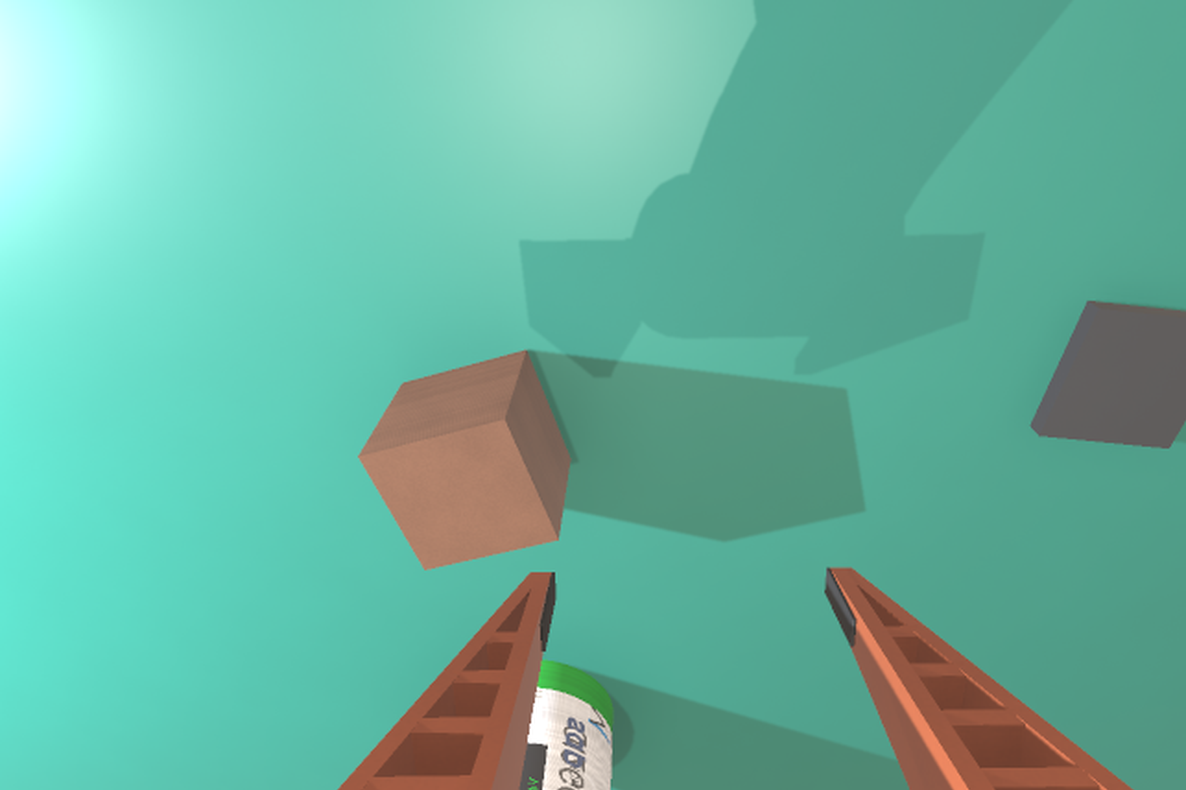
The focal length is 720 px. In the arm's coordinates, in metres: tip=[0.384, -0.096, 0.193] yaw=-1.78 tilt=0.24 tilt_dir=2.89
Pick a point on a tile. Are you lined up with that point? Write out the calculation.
Tile: pixel (1133, 373)
Where the gripper would land: (672, 365)
Gap right in the image ≈ 0.149 m
Gap up in the image ≈ -0.002 m
Image right, in the arm's axes = (cos(yaw), sin(yaw)) = (cos(-1.78), sin(-1.78)) = (-0.208, -0.978)
Image up, in the arm's axes = (-sin(yaw), cos(yaw)) = (0.978, -0.208)
Move = gap right × image right + gap up × image up = 0.149 × (-0.208, -0.978) + (-0.002) × (0.978, -0.208) = (-0.033, -0.145) m
New position = tip + move = (0.384, -0.096) + (-0.033, -0.145) = (0.351, -0.241) m
Length of the move = √((-0.033)² + (-0.145)²) = 0.149 m
Lined up (within 0.02 m)? 0.149 ≥ 0.02, so no
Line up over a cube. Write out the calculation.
Cube: pixel (471, 462)
Where the gripper would land: (672, 365)
Gap right in the image ≈ -0.060 m
Gap up in the image ≈ -0.008 m
Image right, in the arm's axes = (cos(yaw), sin(yaw)) = (cos(-1.78), sin(-1.78)) = (-0.208, -0.978)
Image up, in the arm's axes = (-sin(yaw), cos(yaw)) = (0.978, -0.208)
Move = gap right × image right + gap up × image up = -0.060 × (-0.208, -0.978) + (-0.008) × (0.978, -0.208) = (0.005, 0.060) m
New position = tip + move = (0.384, -0.096) + (0.005, 0.060) = (0.389, -0.036) m
Length of the move = √(0.005² + 0.060²) = 0.060 m
Lined up before moving (within 0.02 m)? 0.060 ≥ 0.02, so no
